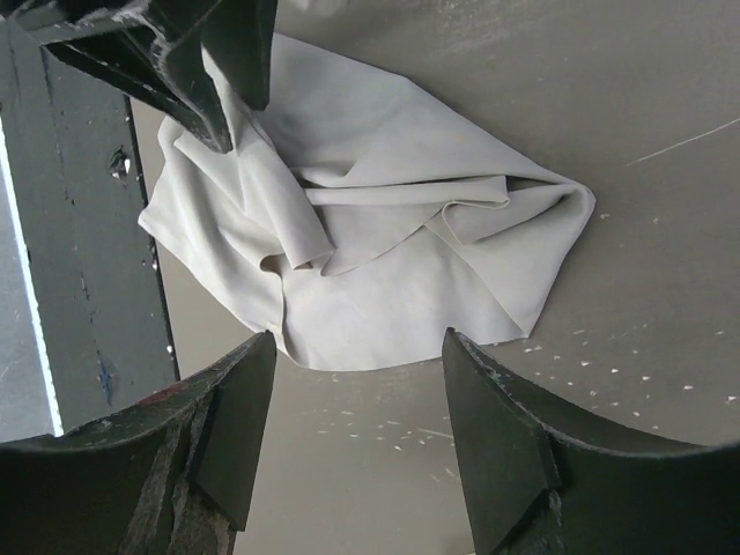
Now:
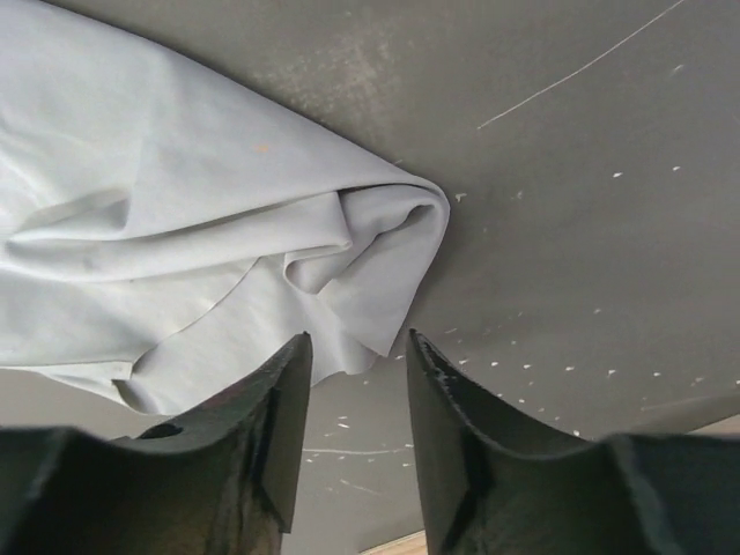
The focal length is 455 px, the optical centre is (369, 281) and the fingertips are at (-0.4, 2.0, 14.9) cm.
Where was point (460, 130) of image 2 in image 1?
[612, 165]
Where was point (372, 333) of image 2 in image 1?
[515, 302]
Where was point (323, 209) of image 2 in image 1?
[492, 181]
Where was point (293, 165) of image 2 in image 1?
[478, 154]
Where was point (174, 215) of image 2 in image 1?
[383, 172]
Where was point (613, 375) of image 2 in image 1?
[732, 401]
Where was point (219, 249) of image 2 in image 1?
[406, 195]
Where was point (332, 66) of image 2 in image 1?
[521, 112]
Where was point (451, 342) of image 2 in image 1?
[576, 343]
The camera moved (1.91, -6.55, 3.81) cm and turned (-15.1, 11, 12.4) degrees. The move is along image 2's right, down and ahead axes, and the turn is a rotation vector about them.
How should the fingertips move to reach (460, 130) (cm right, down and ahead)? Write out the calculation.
Match in image 1: (612, 165)
Lens distortion: small
With the camera's turn undone = (612, 165) rotated by (15.1, -11, -12.4) degrees = (487, -4)
Parallax in y = -4 - 130 = -134 px
Pixels from centre = -4 - 281 = -285 px
Depth = (focal length * move down - pixels from centre * move ahead) / parallax = (455 * (-6.55) - (-285) * 3.81) / (-134) = (-2980.25 - (-1085.85)) / (-134) = -1894.4 / (-134) = 14.1 cm
Right of the camera = (x - centre x) * depth / focal length = (460 - 369) * 14.1 / 455 = 2.8 cm
Down from the camera = (y - centre y) * depth / focal length = (130 - 281) * 14.1 / 455 = -4.7 cm
From the fingertips = (right, down, depth) - fingertips = (2.8, -4.7, 14.1) - (-0.4, 2.0, 14.9) = (3.2, -6.7, -0.8) cm
If I closed now, would that point be between the fingertips? no
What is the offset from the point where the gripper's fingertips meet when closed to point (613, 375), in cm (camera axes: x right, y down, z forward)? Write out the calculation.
Match in image 1: (732, 401)
Lens distortion: small
With the camera's turn undone = (732, 401) rotated by (15.1, -11, -12.4) degrees = (606, 211)
Parallax in y = 211 - 375 = -164 px
Pixels from centre = 211 - 281 = -70 px
Depth = (focal length * move down - pixels from centre * move ahead) / parallax = (455 * (-6.55) - (-70) * 3.81) / (-164) = (-2980.25 - (-266.7)) / (-164) = -2713.55 / (-164) = 16.5 cm
Right of the camera = (x - centre x) * depth / focal length = (613 - 369) * 16.5 / 455 = 8.8 cm
Down from the camera = (y - centre y) * depth / focal length = (375 - 281) * 16.5 / 455 = 3.4 cm
From the fingertips = (right, down, depth) - fingertips = (8.8, 3.4, 16.5) - (-0.4, 2.0, 14.9) = (9.2, 1.4, 1.6) cm
If I closed now, would that point be between the fingertips? no
